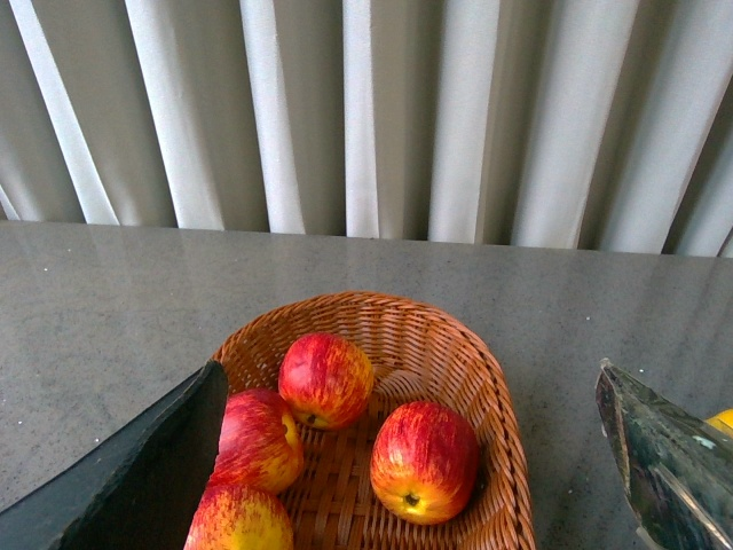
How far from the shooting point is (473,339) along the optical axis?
37.5 centimetres

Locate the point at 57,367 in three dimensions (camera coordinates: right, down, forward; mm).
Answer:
(-315, 87, 463)

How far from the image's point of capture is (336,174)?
2.267 ft

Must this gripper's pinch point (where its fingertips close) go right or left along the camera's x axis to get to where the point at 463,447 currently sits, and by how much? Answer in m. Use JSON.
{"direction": "right", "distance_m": 0.053}

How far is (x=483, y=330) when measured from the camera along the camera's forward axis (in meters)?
0.51

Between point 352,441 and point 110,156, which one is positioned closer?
point 352,441

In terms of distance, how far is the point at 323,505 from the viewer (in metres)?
0.32

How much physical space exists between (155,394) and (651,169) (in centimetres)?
65.1

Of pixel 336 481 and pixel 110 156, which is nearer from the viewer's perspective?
pixel 336 481

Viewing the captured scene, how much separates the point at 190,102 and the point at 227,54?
81mm

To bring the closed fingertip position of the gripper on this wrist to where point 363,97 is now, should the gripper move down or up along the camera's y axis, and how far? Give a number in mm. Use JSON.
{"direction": "up", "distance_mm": 252}

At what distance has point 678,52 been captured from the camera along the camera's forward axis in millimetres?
526

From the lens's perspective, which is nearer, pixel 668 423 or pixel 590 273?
pixel 668 423

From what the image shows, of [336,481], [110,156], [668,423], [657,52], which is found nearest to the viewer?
[668,423]

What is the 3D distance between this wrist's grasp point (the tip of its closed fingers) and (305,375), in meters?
0.24

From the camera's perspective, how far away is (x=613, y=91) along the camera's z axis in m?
0.55

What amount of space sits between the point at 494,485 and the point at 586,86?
0.48m

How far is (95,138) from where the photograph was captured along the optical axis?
649 mm

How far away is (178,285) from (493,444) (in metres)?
0.45

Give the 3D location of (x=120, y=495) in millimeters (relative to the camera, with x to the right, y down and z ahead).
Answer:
(-34, 30, 63)

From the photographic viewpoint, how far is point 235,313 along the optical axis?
54.0 cm

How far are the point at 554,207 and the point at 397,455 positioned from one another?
0.49 meters

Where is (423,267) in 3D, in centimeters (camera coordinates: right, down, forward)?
(7.8, -1.9, 62.3)

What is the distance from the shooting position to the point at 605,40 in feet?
1.68

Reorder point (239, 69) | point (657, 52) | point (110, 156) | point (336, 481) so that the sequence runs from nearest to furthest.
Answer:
point (336, 481) → point (657, 52) → point (239, 69) → point (110, 156)

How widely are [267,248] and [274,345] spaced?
29.0 cm

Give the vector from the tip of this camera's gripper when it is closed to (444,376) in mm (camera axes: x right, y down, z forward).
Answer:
(60, 61, 298)
